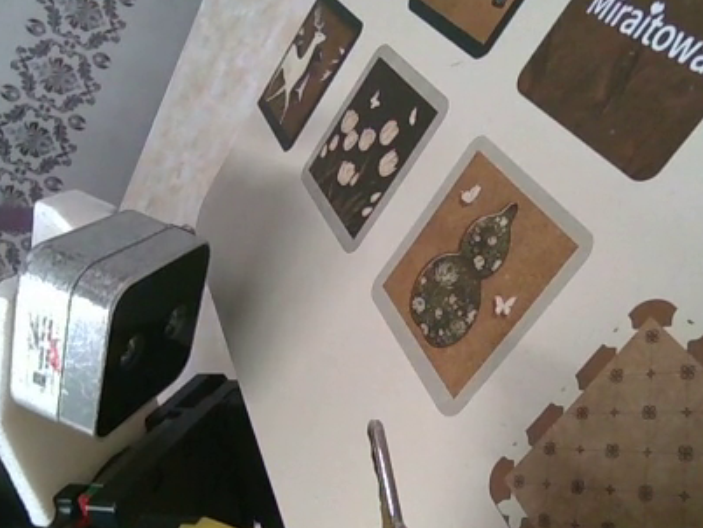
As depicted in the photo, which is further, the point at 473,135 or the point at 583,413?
the point at 473,135

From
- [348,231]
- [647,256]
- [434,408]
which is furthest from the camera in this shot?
[348,231]

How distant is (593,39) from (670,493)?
2.88 inches

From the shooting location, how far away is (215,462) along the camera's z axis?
202mm

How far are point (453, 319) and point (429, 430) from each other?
0.02m

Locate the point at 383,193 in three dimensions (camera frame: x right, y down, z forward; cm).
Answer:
(0.7, -1.5, 14.9)

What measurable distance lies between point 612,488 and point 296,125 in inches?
5.34

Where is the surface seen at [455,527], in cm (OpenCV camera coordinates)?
(1.6, 4.2, 10.5)

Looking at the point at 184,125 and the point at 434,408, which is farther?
the point at 184,125

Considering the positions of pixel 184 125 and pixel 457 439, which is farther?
pixel 184 125

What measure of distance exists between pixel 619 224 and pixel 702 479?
3.7cm

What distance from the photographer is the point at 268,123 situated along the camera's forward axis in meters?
0.21

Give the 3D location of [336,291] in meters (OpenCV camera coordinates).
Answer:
(-0.003, 0.006, 0.151)

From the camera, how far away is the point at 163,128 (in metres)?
0.58

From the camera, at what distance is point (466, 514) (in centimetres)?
10.4

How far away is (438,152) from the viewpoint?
0.14 meters

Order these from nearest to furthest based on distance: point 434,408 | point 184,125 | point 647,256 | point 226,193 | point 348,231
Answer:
point 647,256 < point 434,408 < point 348,231 < point 226,193 < point 184,125

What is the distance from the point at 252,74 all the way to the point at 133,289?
34.6cm

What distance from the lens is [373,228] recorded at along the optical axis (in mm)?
148

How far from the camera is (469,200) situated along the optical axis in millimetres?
125

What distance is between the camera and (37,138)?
641mm

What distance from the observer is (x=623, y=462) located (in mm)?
85

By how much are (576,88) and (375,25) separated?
0.246 feet
